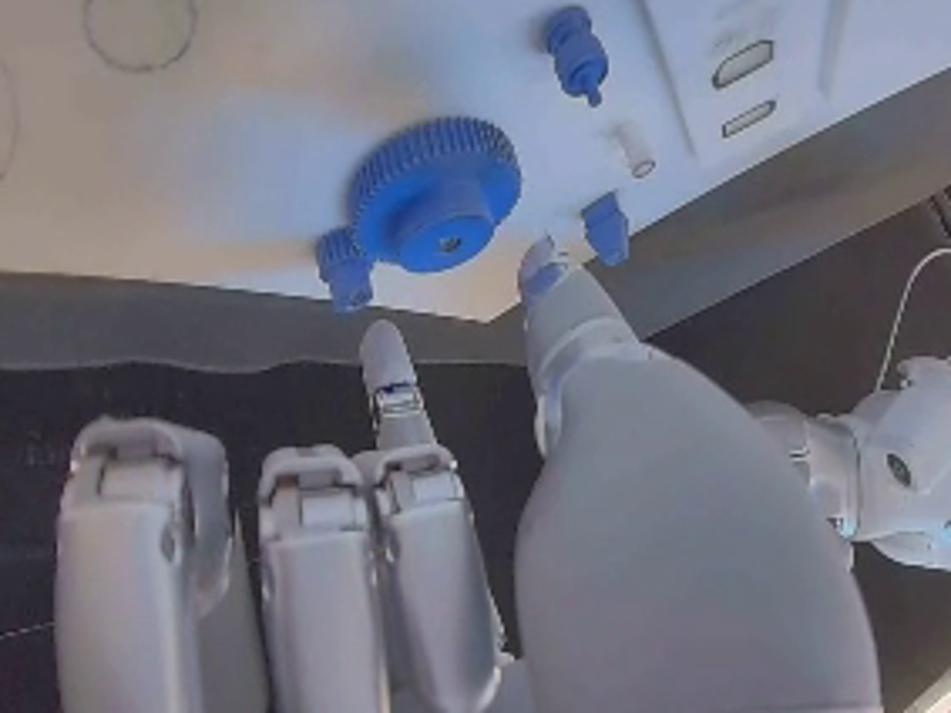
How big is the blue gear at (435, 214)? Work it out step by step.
Actual size ≈ 4.6 cm
Edge pixels: (435, 122), (435, 270)
Size in pixels = 270 - 122 = 148 px
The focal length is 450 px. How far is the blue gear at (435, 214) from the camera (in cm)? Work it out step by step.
Distance from the camera = focal length · actual size / size in pixels = 450 · 4.6 / 148 = 14.0 cm
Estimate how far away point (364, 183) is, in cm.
13.0
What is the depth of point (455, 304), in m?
0.272
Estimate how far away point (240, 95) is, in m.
0.087
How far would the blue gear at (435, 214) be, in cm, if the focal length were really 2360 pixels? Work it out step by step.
Distance from the camera = focal length · actual size / size in pixels = 2360 · 4.6 / 148 = 73.4 cm
